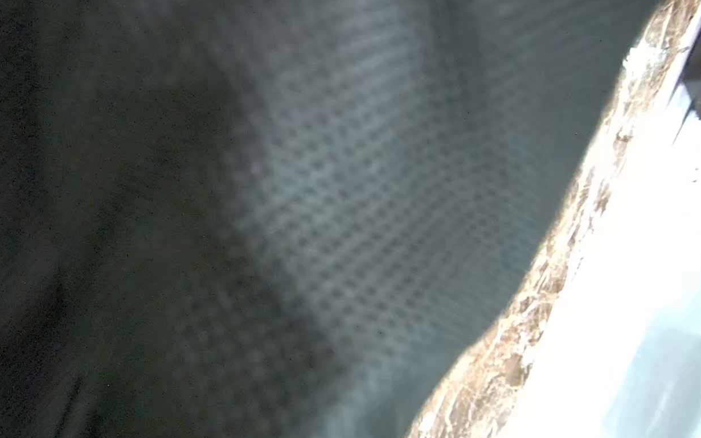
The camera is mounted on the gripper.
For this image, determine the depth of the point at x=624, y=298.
The depth is 293 millimetres.
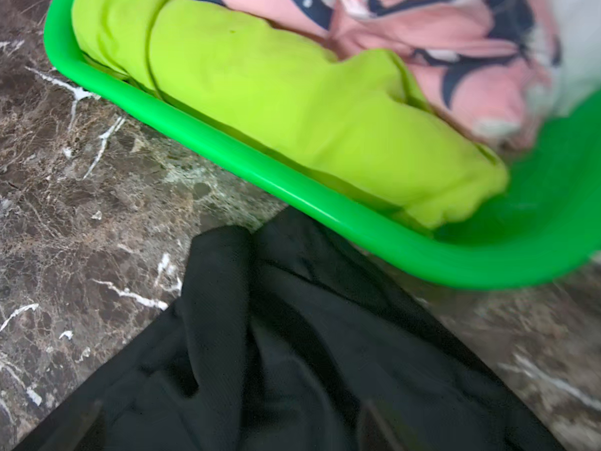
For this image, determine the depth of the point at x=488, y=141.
The depth is 197 millimetres.
